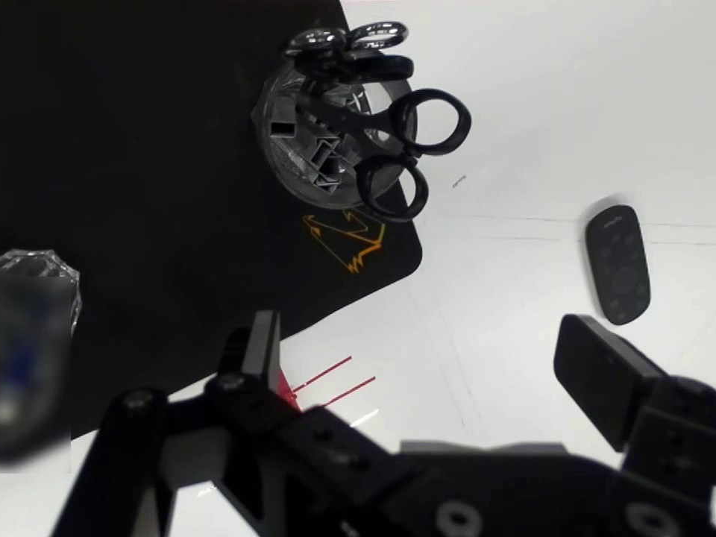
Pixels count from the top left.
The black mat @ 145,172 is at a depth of 14.2 in.
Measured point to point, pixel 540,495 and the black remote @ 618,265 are 18.4 in apart.
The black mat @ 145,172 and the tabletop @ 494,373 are 13.9 in apart.
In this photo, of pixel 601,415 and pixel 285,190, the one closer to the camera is pixel 601,415.
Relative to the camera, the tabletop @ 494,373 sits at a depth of 20.2 in.
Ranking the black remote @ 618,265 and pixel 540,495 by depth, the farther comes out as the black remote @ 618,265.
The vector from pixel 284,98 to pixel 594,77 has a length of 11.4 in.
